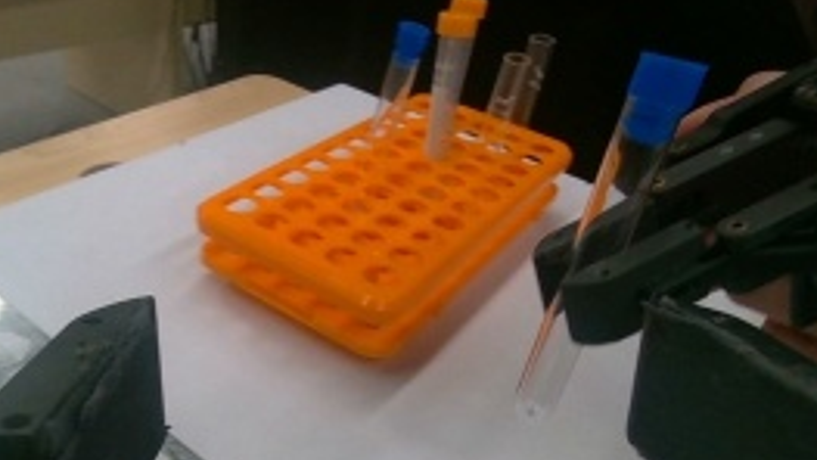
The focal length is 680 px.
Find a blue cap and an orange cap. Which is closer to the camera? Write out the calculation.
Blue cap: pixel (666, 79), depth ≈ 17.2 cm
Orange cap: pixel (455, 26), depth ≈ 37.9 cm
Compare the depths: 17.2 < 37.9
Closer to the camera: blue cap
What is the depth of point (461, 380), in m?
0.34
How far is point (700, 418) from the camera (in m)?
0.08
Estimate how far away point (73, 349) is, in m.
0.08
